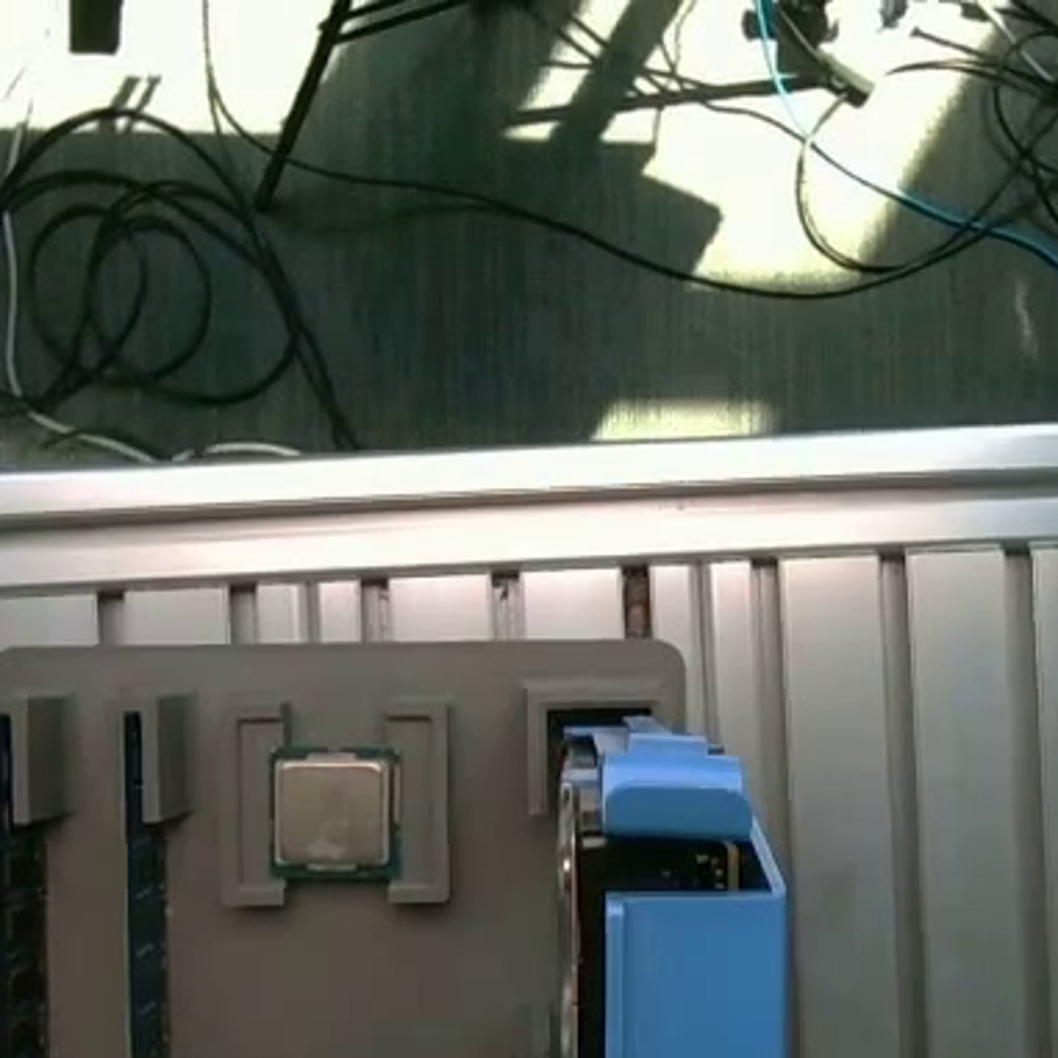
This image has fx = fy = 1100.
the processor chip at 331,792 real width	3.5 centimeters.
